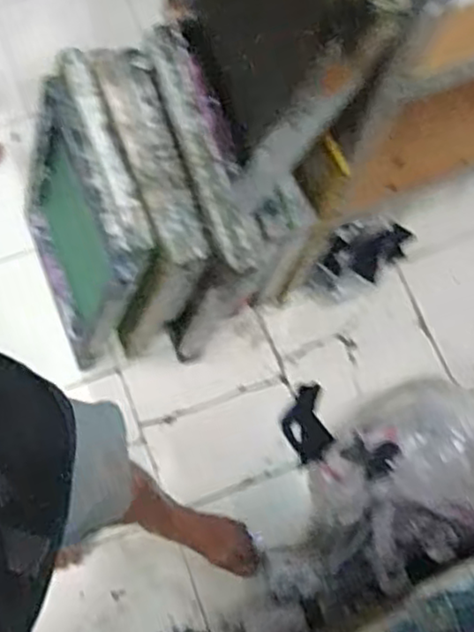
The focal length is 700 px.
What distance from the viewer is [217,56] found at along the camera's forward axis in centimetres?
98.2

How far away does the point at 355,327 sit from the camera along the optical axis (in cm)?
138.8

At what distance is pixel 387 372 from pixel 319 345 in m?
0.14

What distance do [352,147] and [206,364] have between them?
70.7cm

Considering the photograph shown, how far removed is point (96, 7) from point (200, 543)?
1177 mm

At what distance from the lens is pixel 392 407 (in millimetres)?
1267

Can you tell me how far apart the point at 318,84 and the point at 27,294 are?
90.8 centimetres

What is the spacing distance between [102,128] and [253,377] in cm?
58.2

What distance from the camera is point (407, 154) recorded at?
3.364 ft

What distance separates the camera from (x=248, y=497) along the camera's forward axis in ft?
4.35

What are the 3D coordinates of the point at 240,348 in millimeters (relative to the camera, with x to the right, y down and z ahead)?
(6, 62, 1395)

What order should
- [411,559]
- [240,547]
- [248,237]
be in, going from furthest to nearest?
[240,547]
[411,559]
[248,237]

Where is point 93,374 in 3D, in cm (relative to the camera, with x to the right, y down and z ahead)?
(-28.4, 11.4, 137.7)

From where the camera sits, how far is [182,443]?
4.421ft

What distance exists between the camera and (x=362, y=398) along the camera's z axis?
54.38 inches

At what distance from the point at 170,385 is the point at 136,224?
456 mm

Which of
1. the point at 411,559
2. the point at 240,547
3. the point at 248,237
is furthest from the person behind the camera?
the point at 240,547

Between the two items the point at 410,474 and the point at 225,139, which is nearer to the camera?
the point at 225,139

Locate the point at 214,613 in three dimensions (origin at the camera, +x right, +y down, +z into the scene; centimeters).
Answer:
(-4.1, 52.0, 126.1)

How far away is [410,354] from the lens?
1366 millimetres

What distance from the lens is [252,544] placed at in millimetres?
1300

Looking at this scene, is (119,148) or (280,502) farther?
(280,502)

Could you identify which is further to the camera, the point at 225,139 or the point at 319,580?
the point at 319,580
